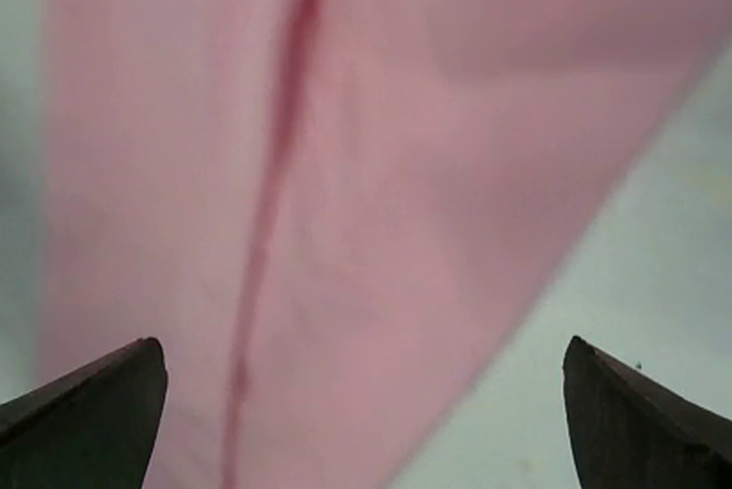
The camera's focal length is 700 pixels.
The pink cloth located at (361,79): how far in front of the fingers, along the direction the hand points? 0.105 metres
